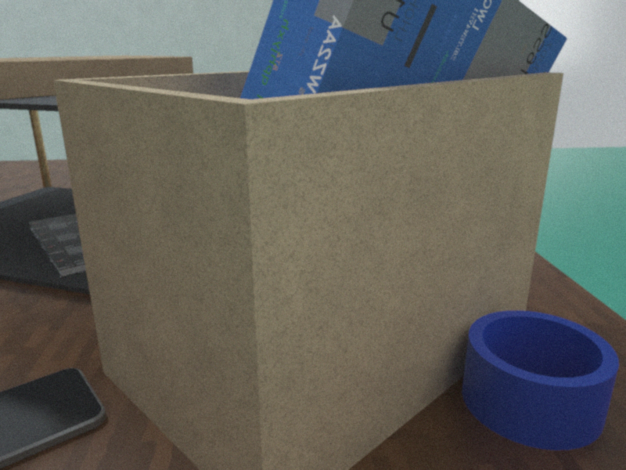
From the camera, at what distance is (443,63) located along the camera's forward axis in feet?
1.03

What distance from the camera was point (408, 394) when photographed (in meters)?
0.34

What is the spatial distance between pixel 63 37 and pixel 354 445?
264.1 cm

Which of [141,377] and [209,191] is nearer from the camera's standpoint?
[209,191]

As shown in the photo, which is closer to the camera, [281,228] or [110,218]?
[281,228]

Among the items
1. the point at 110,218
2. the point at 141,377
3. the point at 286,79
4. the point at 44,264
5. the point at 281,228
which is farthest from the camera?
the point at 44,264

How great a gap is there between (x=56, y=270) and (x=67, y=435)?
0.28 meters

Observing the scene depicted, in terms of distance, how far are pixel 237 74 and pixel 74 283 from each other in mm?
293

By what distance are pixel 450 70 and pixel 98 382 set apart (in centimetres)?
33.7

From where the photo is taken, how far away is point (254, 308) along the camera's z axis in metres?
0.22

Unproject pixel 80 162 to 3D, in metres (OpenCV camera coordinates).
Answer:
(-0.148, -0.046, 0.326)

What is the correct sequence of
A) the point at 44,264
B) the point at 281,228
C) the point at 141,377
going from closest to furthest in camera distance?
the point at 281,228 → the point at 141,377 → the point at 44,264

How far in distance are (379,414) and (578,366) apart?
0.526ft

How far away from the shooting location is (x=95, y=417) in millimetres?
342

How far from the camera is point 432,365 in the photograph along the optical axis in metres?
0.35

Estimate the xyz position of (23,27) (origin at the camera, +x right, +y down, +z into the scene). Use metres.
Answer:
(-1.273, -0.912, 2.247)

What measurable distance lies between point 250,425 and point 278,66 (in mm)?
194

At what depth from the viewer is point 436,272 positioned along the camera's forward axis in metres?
0.33

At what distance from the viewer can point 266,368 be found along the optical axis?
0.23 m

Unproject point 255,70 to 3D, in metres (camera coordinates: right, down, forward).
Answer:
(-0.035, -0.099, 0.308)

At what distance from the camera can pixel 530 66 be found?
37.3 centimetres

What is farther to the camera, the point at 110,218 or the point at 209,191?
the point at 110,218

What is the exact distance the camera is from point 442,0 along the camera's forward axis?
287 mm
